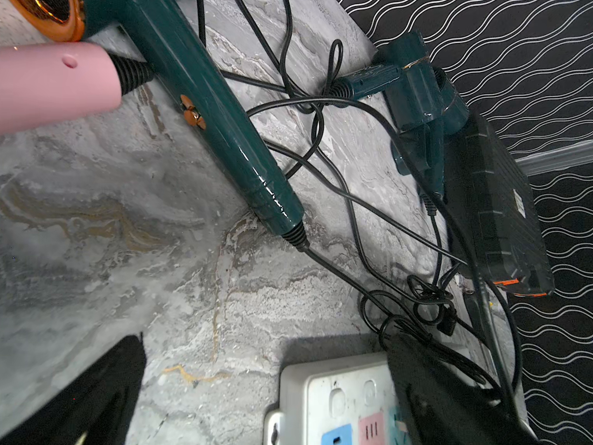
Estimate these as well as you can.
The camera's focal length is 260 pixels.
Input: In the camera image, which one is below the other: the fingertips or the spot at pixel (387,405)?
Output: The spot at pixel (387,405).
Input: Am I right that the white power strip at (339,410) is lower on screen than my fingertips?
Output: Yes.
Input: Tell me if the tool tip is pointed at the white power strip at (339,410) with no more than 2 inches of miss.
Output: No.
